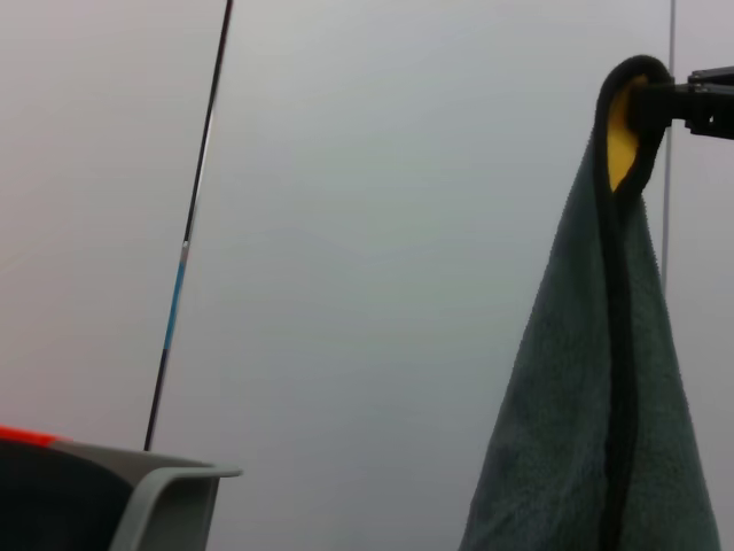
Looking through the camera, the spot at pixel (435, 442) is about 511 millimeters away.
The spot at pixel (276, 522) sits 465 millimeters from the camera.
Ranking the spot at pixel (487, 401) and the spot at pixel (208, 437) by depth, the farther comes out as the spot at pixel (487, 401).
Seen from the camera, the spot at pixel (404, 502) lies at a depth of 497 millimeters.
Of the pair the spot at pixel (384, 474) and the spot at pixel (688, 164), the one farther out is the spot at pixel (688, 164).
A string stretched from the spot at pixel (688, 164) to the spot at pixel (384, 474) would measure 405 millimeters.
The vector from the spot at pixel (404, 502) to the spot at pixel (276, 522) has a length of 92 millimeters.
